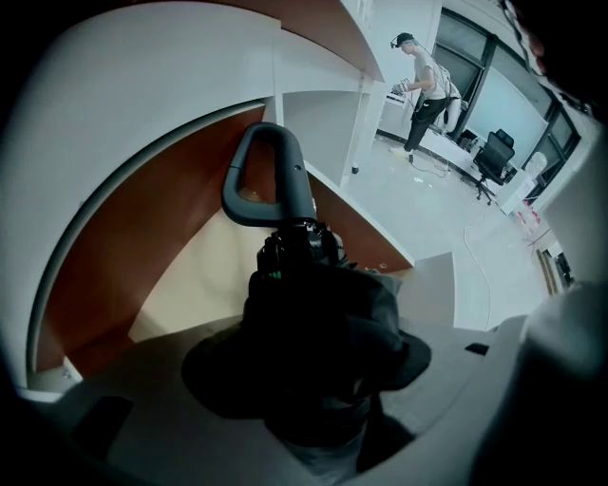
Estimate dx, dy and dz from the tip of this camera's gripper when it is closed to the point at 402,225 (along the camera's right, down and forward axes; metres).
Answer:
(0.708, -0.172, 0.831)

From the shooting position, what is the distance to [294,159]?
12.6 cm

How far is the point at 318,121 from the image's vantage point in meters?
0.527

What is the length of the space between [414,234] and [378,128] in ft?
7.061

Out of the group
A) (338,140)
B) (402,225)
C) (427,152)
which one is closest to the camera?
(338,140)

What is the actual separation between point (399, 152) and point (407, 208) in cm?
112.2

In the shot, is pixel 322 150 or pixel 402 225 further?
pixel 402 225

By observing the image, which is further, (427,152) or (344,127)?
(427,152)

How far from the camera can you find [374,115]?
3.298 feet

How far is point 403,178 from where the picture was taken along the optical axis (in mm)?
1258

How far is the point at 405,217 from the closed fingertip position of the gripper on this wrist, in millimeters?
1187

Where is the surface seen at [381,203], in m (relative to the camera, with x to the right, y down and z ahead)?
(0.601, -0.300, 1.039)

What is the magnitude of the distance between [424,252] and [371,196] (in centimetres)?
58.7

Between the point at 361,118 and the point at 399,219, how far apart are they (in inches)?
29.52

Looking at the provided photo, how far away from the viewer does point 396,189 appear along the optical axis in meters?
1.152

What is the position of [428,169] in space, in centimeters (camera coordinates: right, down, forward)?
(168.6, -98.7, 147.6)

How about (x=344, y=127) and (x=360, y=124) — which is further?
(x=360, y=124)

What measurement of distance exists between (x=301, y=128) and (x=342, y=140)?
0.669 ft

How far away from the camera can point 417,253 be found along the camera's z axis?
823 mm

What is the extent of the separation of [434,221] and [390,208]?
1.459 ft

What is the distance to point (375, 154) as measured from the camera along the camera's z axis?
1496mm

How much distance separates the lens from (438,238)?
35.14 inches

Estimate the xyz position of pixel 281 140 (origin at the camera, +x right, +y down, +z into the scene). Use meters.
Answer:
(-0.025, -0.107, 0.132)

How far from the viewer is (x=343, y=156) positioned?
0.632m

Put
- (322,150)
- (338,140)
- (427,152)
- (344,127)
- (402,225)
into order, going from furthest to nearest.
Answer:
(427,152) > (402,225) > (322,150) > (338,140) > (344,127)
